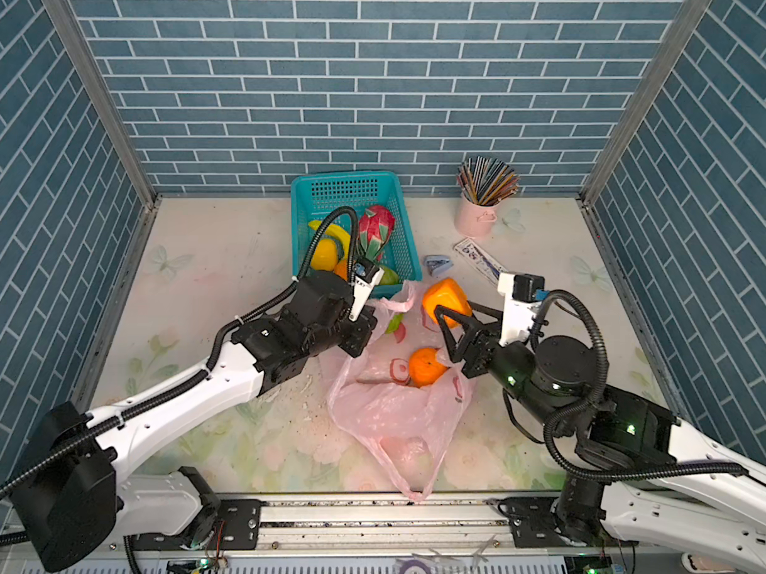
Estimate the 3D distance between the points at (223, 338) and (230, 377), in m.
0.06
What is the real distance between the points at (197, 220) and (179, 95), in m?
0.32
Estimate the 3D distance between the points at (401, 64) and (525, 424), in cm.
73.6
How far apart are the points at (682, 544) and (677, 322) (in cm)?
50.0
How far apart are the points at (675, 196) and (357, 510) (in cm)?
86.7
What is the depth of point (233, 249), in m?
1.12
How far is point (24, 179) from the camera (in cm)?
79.9
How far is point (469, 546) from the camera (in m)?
0.74
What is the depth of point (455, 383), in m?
0.79
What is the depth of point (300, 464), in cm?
81.7
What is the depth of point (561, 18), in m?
0.92
